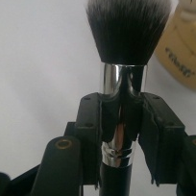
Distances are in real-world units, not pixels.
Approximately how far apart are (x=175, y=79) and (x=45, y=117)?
137 mm

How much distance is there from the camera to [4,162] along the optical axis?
19.7 cm

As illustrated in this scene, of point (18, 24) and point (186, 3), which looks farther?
point (18, 24)

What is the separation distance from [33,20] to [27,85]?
0.252 ft

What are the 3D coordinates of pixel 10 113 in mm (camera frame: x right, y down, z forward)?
(-87, 16, 209)

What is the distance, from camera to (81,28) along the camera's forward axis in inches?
9.08

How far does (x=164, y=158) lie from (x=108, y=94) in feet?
0.11

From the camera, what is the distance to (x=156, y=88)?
21.2 centimetres

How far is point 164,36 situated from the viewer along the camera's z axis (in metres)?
0.18

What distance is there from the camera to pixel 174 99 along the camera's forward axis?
20.9 cm

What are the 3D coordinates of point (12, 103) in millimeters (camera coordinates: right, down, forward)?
(-85, 5, 211)

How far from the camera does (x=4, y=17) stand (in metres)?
0.24

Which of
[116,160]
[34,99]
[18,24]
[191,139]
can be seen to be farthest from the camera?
[18,24]

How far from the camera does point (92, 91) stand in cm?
21.3

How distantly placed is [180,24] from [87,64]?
0.327 ft

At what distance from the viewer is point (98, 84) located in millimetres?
215

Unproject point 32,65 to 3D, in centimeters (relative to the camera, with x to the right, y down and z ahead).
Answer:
(-6.9, -3.4, 22.1)

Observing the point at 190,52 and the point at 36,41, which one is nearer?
the point at 190,52

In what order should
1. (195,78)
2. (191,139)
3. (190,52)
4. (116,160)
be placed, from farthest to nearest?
1. (195,78)
2. (190,52)
3. (116,160)
4. (191,139)

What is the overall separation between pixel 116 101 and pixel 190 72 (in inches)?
4.63

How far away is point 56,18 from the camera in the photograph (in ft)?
0.77

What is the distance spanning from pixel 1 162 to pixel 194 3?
0.670ft

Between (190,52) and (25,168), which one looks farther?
(25,168)
